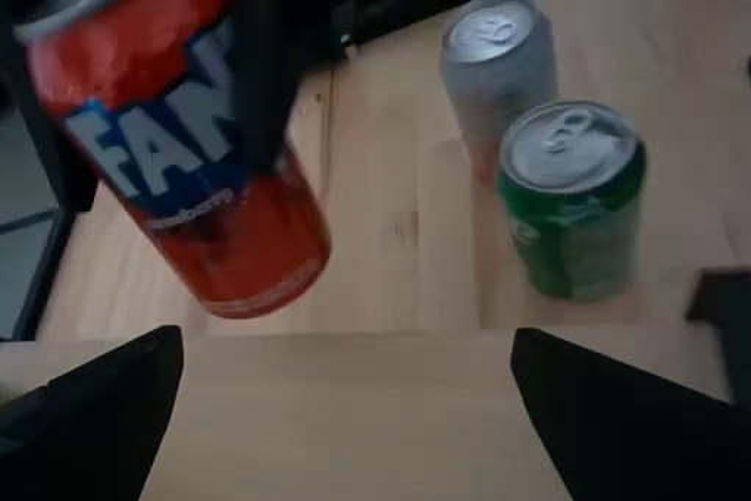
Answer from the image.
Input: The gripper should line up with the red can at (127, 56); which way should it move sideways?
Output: left
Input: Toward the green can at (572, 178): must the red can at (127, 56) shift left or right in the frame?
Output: right
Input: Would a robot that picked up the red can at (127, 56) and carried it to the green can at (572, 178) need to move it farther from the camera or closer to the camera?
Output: farther
